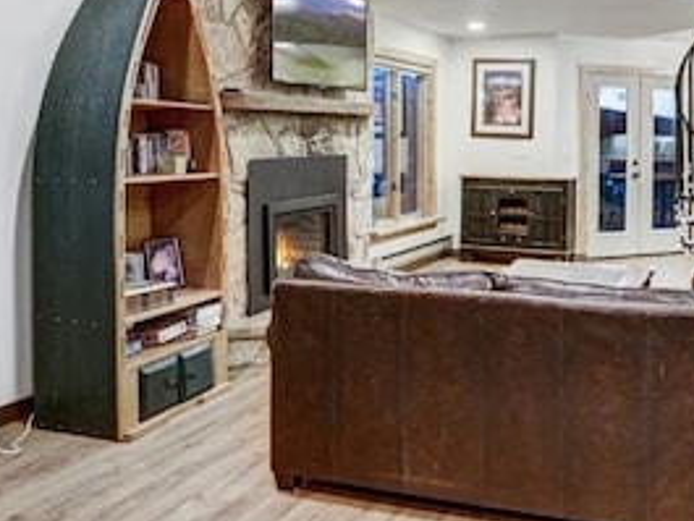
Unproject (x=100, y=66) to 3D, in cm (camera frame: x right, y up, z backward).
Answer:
(-104, 85, -347)

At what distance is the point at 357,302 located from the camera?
2813 millimetres

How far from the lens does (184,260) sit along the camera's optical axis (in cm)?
425

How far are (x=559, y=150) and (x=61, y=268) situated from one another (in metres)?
5.24

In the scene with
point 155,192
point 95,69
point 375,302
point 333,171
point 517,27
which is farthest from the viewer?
point 517,27

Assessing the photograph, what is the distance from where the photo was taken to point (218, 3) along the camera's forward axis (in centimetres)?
429

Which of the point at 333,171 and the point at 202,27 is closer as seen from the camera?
the point at 202,27

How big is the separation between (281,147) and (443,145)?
3.40m

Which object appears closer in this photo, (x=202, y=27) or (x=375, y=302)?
(x=375, y=302)

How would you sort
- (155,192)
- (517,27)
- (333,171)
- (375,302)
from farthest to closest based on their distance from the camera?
1. (517,27)
2. (333,171)
3. (155,192)
4. (375,302)

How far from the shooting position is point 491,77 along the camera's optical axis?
7.68 m

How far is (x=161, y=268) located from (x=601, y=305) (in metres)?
2.43

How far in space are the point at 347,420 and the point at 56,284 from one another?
156 centimetres

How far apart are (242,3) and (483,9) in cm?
223

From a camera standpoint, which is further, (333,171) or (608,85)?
(608,85)

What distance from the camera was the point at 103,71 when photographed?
346 centimetres

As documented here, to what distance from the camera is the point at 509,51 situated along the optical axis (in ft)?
24.8

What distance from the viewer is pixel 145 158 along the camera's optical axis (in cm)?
384

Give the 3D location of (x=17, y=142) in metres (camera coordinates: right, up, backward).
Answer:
(-1.47, 0.56, -3.79)

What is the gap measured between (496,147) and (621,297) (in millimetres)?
5474

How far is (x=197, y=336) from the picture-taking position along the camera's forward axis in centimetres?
410

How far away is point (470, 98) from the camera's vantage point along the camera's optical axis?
25.6 feet

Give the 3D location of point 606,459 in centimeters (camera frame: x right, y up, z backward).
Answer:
(83, -63, -248)
